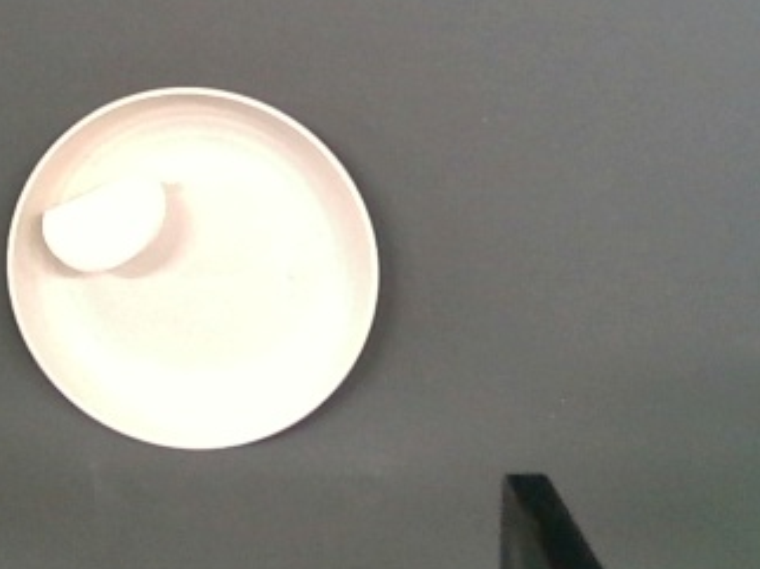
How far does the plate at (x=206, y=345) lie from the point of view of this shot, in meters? Approximately 0.505 meters.
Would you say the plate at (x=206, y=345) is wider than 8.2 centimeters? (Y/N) Y.
